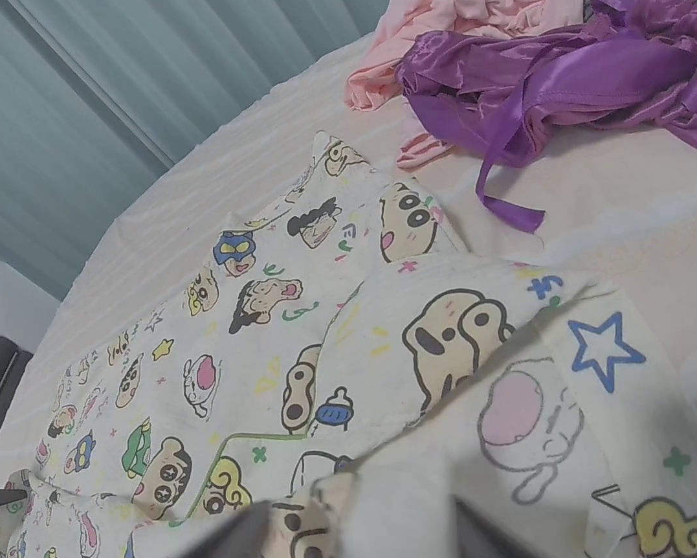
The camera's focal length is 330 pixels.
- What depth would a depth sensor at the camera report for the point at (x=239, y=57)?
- Roughly 118.0 centimeters.
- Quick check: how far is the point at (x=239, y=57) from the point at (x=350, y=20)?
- 44.1 centimeters
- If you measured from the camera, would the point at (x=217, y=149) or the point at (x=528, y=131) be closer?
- The point at (x=528, y=131) is nearer.
